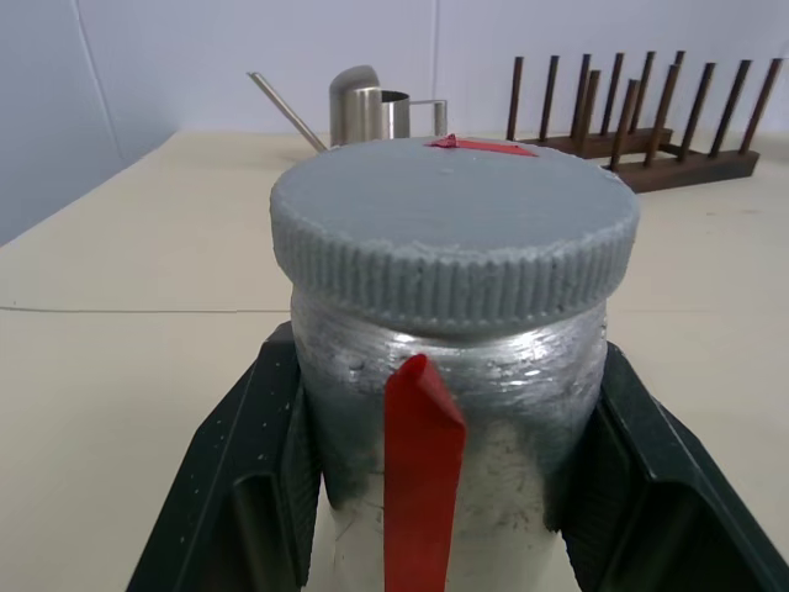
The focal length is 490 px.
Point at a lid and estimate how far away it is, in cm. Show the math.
Position in the image: (417, 221)
Opposite edges: (272, 227), (632, 244)
Size in the image = √((632 − 272)² + (244 − 227)²) = 360 px
Real size ≈ 4.4 cm
Depth = focal length × real size ÷ size in the image = 490 × 4.4 ÷ 360 = 6.0 cm
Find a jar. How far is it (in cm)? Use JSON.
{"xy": [367, 222], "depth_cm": 5.7}
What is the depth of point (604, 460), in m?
0.065
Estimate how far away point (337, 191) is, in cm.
6.4
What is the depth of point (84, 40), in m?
0.541
